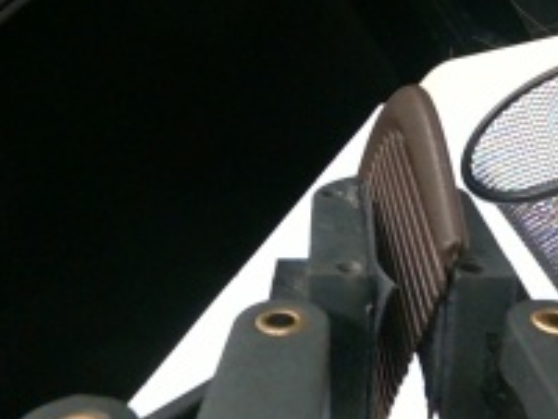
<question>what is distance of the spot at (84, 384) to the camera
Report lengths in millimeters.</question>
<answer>roughly 1301 millimeters</answer>
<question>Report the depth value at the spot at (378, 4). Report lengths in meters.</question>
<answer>roughly 1.544 meters</answer>
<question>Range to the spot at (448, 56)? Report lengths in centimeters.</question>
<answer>roughly 156.5 centimeters</answer>
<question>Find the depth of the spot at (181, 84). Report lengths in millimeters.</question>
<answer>roughly 1333 millimeters</answer>
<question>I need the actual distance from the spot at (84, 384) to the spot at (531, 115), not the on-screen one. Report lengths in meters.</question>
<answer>roughly 1.217 meters</answer>
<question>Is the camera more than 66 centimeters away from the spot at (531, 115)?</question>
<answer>no</answer>
